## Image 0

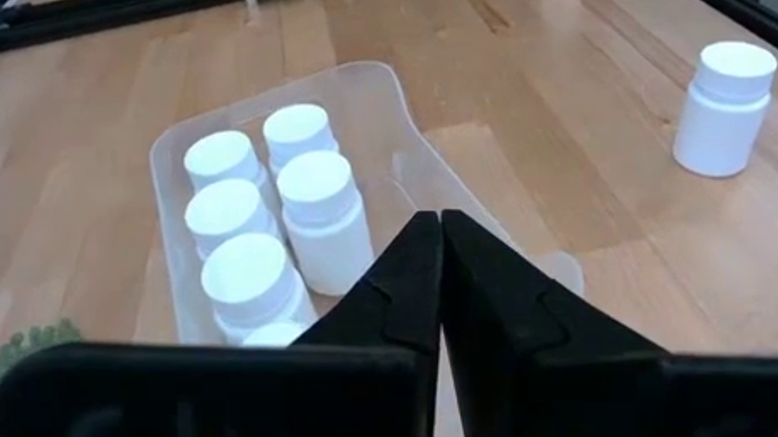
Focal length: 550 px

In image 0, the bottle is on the right.
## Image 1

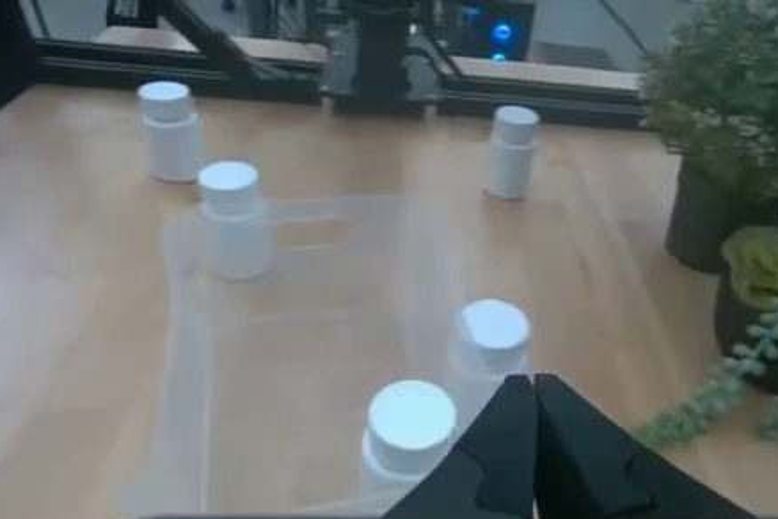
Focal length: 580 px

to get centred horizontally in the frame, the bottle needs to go right.
